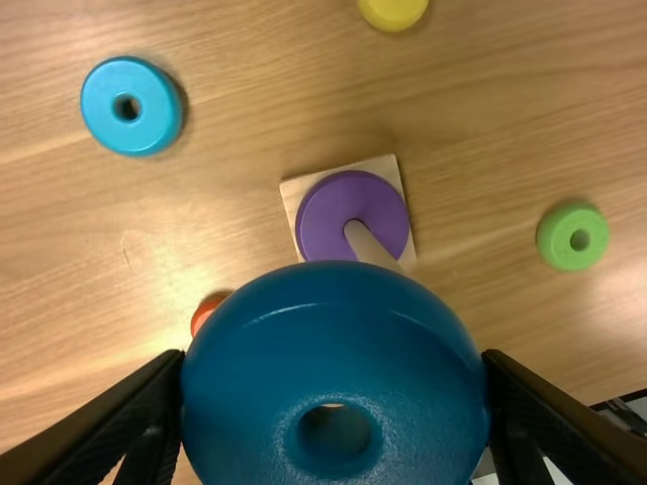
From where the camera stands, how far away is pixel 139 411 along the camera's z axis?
2.61 inches

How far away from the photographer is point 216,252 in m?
0.30

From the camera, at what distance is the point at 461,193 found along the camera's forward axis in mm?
304

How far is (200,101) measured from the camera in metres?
0.27

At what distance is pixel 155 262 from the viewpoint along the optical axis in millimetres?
293

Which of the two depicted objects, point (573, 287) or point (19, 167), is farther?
point (573, 287)

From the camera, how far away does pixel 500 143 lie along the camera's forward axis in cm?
29.9

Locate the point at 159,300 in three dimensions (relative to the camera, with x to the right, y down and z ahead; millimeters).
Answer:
(-127, 46, 300)

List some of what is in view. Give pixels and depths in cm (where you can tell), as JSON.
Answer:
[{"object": "dark blue ring", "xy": [334, 338]}, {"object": "peg", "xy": [369, 246], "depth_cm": 22.2}, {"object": "light blue ring", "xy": [132, 106]}, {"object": "purple ring", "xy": [326, 214]}]

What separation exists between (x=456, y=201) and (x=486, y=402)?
0.25 meters

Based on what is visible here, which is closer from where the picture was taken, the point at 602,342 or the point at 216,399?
the point at 216,399

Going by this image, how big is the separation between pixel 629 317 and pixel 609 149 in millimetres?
151

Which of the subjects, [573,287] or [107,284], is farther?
[573,287]

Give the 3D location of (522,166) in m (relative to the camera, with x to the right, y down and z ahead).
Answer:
(0.151, -0.058, 0.305)

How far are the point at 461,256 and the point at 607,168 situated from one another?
5.32 inches

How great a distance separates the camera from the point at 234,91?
27.2 cm

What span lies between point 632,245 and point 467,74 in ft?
0.67

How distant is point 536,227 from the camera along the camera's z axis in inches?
12.48
